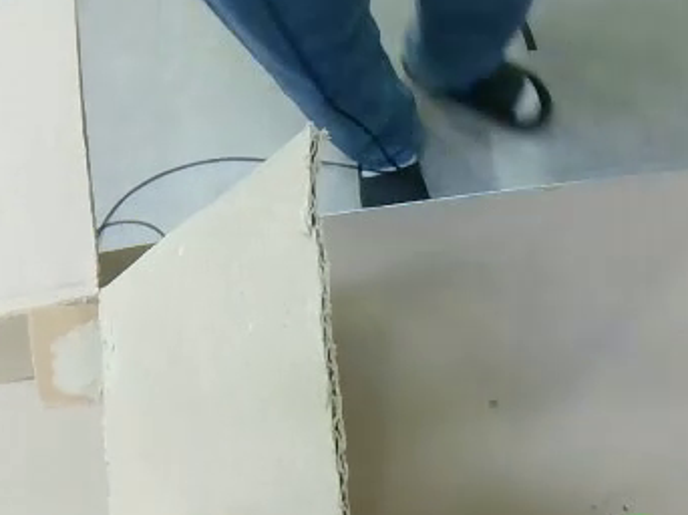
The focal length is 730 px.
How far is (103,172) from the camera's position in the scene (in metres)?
1.426

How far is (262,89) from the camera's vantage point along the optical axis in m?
1.405

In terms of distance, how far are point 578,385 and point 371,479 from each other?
0.097m

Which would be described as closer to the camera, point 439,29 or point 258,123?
point 439,29

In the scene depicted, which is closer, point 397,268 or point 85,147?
point 85,147

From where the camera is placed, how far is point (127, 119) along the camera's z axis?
145.2cm

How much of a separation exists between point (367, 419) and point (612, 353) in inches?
4.32

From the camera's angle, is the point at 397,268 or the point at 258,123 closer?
the point at 397,268

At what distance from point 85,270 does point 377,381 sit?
135 mm

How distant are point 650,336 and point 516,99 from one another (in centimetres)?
99.4

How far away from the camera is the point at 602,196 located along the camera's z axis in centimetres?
31.7

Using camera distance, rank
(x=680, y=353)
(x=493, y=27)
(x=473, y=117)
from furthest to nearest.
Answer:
(x=473, y=117) → (x=493, y=27) → (x=680, y=353)

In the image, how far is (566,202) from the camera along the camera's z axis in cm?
32.0

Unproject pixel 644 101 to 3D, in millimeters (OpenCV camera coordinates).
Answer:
(546, -297, 1245)

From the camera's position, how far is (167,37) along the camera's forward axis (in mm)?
1496

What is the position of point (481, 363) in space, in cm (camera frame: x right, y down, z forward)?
(5.9, 4.5, 30.5)

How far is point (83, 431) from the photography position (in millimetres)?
327

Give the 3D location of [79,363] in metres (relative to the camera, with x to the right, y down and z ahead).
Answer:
(-0.086, 0.033, 0.225)

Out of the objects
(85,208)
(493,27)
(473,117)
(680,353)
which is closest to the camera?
(85,208)

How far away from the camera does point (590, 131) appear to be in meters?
1.249

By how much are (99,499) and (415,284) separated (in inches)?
6.99

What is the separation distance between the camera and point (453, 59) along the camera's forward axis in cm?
106.4

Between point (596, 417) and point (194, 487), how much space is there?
19.6 centimetres
